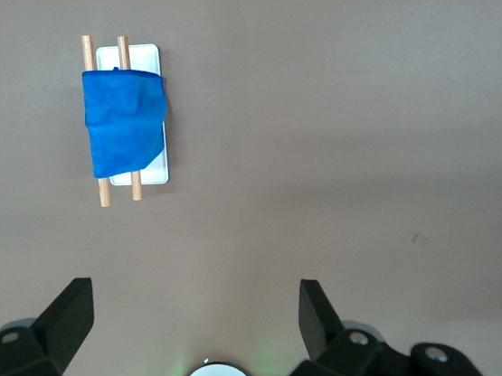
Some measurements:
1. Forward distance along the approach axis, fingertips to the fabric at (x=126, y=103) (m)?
0.349 m.
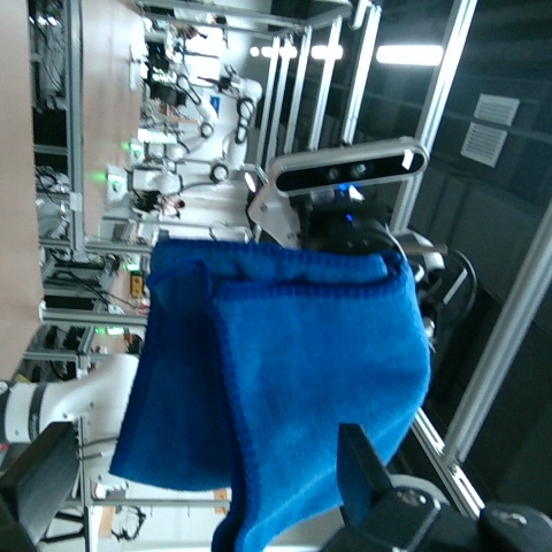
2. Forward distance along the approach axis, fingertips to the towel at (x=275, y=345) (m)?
0.025 m.
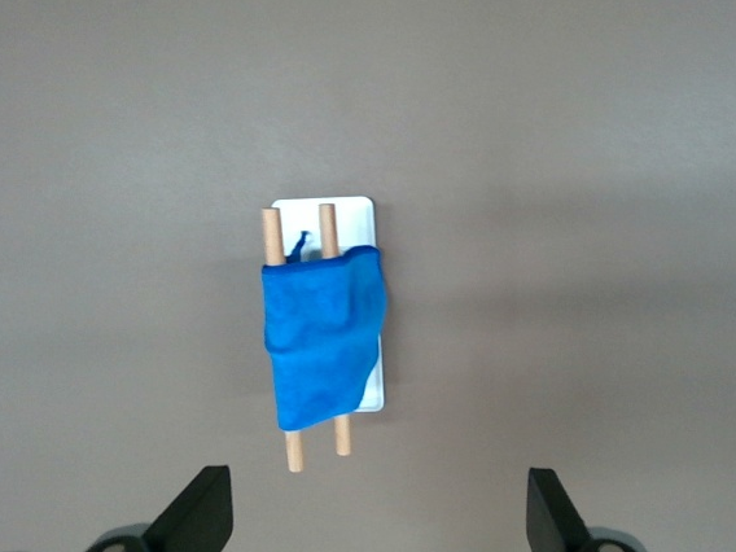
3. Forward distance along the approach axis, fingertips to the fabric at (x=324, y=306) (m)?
0.278 m.
